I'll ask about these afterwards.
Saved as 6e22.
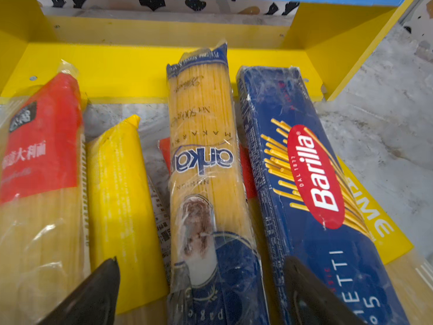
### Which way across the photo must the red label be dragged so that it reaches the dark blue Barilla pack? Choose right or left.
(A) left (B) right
B

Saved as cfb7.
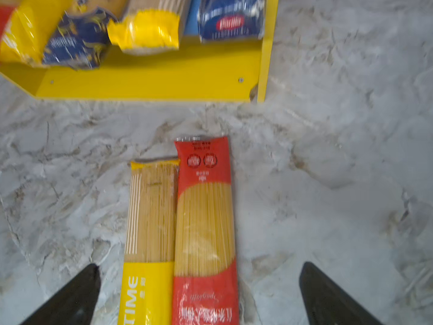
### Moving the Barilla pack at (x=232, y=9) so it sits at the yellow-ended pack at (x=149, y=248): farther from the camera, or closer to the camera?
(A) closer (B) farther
B

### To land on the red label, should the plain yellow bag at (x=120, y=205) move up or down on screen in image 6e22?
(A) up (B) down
A

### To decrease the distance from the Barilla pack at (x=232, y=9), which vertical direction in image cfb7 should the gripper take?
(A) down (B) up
B

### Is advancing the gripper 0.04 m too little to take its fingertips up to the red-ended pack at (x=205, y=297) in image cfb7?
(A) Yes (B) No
A

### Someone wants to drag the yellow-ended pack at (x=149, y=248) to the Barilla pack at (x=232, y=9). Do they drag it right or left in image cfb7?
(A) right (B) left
A

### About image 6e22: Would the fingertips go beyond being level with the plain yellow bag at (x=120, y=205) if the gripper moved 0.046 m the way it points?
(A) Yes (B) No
B

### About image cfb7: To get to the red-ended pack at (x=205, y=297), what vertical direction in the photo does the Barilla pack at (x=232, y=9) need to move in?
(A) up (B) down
B

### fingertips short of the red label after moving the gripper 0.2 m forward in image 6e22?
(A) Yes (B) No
B

